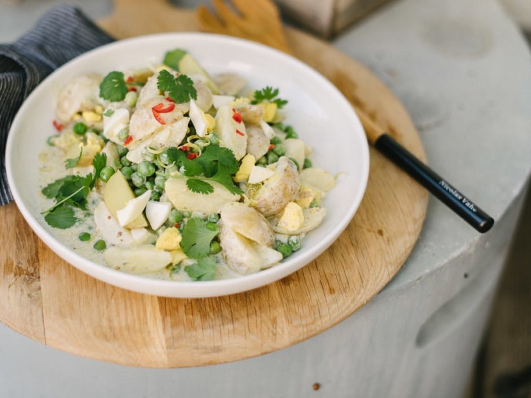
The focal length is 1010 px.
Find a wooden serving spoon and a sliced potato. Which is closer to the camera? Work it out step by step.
Wooden serving spoon: at (272, 34), depth ≈ 82.0 cm
Sliced potato: at (197, 199), depth ≈ 63.4 cm
Comparison: 63.4 < 82.0
Closer: sliced potato
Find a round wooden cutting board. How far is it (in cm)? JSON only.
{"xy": [192, 321], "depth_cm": 62.9}
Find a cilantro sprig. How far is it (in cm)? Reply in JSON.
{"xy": [207, 169], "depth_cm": 63.6}
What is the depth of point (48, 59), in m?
0.77
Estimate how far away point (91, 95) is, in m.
0.71
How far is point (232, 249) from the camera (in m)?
0.61
